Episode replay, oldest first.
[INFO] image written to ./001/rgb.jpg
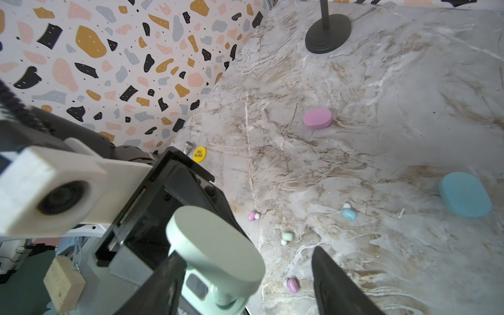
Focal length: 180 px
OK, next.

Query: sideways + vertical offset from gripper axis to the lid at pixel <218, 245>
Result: Left by 1.6 cm / up by 0.9 cm
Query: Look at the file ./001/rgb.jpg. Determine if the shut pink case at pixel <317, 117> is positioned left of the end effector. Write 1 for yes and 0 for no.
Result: 0
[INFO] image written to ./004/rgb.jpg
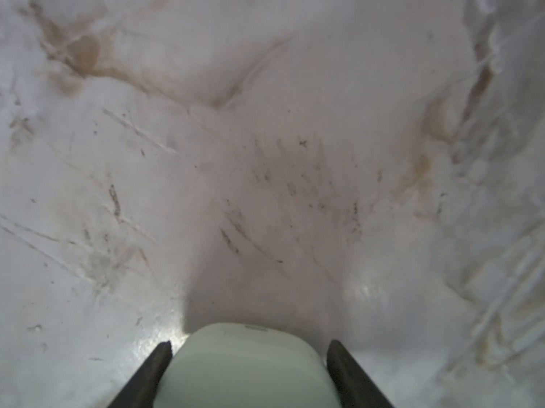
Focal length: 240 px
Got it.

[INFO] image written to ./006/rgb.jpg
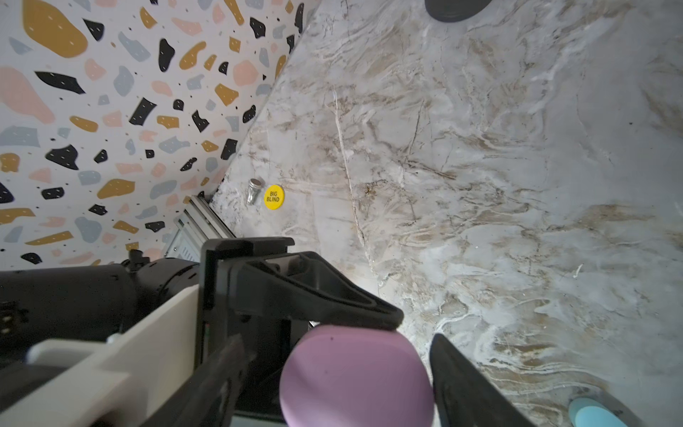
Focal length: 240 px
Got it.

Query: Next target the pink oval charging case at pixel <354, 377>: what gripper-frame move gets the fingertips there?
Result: Right by 0.6 cm / down by 0.1 cm / back by 1.0 cm
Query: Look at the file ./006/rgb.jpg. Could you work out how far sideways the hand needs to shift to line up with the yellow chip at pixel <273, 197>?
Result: Left by 13.7 cm
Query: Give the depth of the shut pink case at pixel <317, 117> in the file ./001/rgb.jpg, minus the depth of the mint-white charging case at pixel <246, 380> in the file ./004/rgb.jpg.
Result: 31.9 cm
